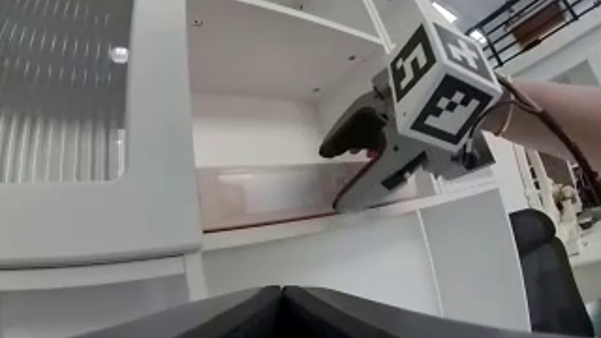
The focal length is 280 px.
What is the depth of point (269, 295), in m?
0.099
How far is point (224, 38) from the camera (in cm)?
41.0
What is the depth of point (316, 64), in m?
0.525
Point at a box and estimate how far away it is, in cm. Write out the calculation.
Location: (252, 196)
Edges: (281, 166), (284, 220)
Span in the image = √((284 − 281)² + (220 − 166)²) = 54 px
Real span ≈ 5.3 cm
Distance = focal length × real span / span in the image = 280 × 5.3 / 54 = 27.5 cm
